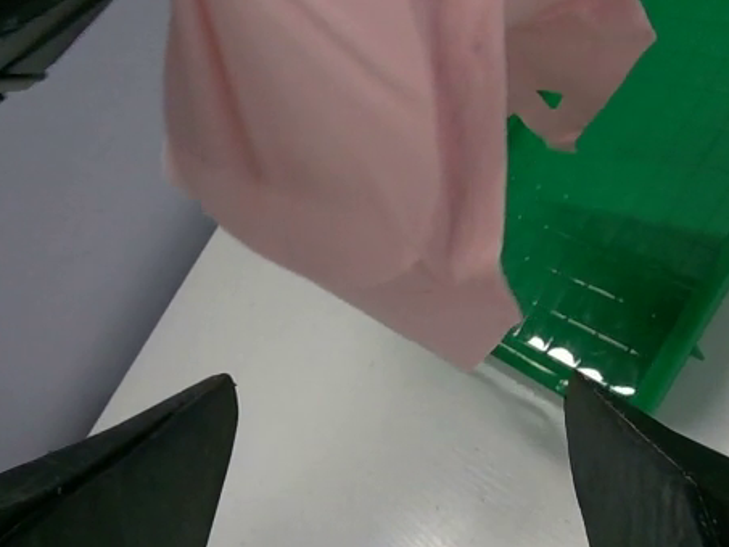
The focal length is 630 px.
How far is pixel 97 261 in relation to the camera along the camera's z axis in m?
0.687

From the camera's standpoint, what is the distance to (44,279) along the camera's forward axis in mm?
660

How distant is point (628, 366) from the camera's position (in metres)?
0.384

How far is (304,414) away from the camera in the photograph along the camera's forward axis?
0.531 m

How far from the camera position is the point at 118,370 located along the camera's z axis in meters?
0.742

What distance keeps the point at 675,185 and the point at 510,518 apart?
0.815ft

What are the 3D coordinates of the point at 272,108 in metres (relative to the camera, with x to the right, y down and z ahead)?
(-0.028, -0.050, 0.201)

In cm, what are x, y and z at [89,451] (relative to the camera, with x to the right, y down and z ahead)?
(-4.2, 2.7, 9.9)

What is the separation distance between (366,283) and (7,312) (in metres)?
0.542

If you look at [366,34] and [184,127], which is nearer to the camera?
[366,34]

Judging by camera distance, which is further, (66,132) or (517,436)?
(66,132)

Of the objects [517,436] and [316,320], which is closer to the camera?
[517,436]

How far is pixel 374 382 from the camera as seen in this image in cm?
50.2

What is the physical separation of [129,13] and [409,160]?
0.544 m

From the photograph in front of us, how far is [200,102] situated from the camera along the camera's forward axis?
0.212 meters

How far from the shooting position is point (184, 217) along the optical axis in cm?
73.1

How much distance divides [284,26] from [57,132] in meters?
0.519

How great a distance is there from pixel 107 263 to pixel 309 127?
0.559 meters

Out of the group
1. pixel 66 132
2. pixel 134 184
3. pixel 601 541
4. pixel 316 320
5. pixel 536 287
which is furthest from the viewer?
pixel 134 184

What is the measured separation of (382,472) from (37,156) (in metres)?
0.436

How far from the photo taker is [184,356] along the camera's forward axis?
0.657 m

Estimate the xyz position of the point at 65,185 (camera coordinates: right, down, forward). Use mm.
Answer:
(-289, -84, 644)

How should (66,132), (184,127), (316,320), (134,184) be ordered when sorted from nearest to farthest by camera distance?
(184,127), (316,320), (66,132), (134,184)
